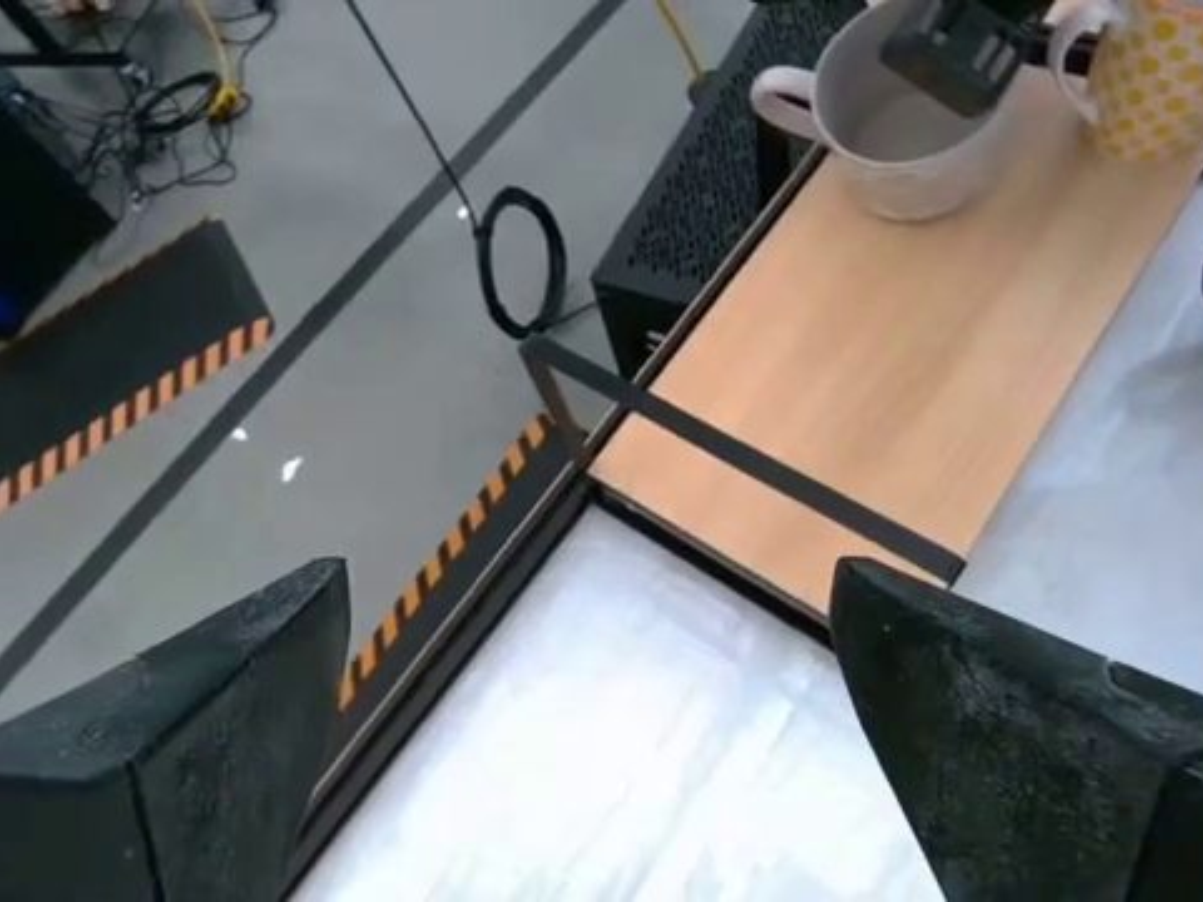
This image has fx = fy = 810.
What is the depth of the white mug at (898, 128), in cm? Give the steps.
True size ≈ 12.2 cm
Edges: (827, 50), (965, 202)
Size in pixels = √((965 - 827)² + (202 - 50)²) = 205 px
Distance from the camera = focal length · true size / size in pixels = 810 · 12.2 / 205 = 48.2 cm
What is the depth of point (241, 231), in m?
2.07
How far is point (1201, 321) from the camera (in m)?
0.47
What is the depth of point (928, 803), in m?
0.09
